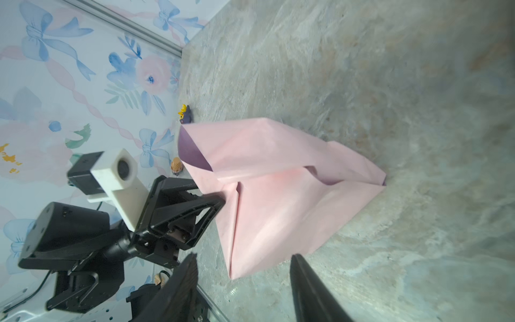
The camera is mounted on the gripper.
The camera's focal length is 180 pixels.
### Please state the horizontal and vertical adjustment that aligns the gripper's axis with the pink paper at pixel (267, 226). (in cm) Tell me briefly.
Shift 1.7 cm to the right and 3.1 cm down.

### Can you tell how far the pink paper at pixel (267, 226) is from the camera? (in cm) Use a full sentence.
The image puts the pink paper at pixel (267, 226) at a depth of 16.0 cm.

